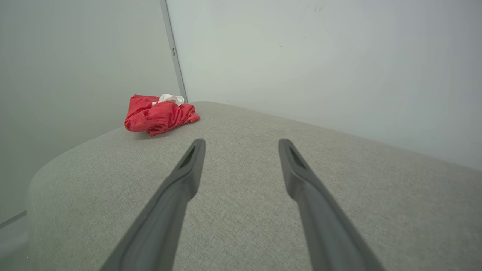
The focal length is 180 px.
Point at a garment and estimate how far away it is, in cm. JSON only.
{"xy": [157, 115], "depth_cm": 39.5}
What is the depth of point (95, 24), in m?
0.665
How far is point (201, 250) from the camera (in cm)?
19.2
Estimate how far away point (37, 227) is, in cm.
24.8
